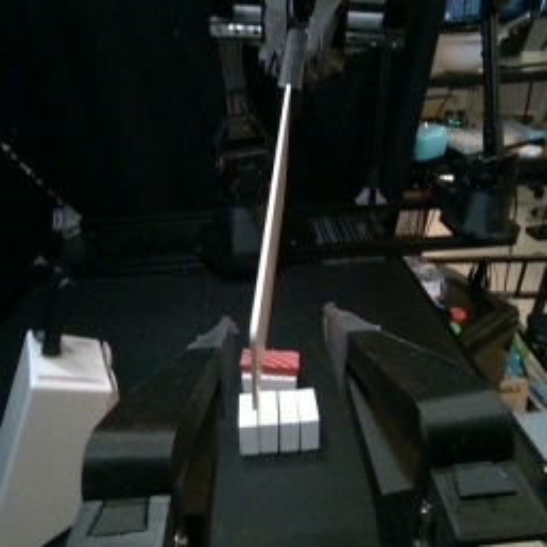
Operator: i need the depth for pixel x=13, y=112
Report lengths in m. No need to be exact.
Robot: 0.71 meters
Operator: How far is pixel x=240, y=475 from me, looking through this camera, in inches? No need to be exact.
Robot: 17 inches
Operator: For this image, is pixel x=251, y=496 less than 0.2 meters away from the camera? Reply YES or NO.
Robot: NO
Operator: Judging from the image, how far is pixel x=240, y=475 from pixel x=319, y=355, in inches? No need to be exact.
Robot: 8 inches
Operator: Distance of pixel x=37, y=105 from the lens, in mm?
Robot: 782 millimeters
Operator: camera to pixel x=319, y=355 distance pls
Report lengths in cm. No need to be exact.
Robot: 58 centimeters
